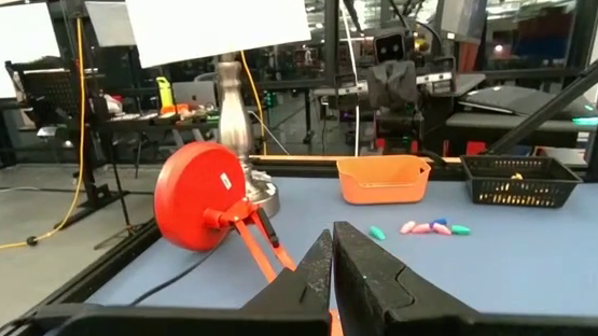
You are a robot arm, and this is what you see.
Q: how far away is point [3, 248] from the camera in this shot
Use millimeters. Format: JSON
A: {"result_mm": 2287}
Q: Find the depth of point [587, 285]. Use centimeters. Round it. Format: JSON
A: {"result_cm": 37}
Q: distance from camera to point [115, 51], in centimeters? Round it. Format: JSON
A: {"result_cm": 327}
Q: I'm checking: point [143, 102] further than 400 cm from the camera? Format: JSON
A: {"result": false}
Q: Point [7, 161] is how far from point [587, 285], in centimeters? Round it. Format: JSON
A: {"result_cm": 518}
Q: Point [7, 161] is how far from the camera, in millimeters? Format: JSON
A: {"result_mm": 3961}
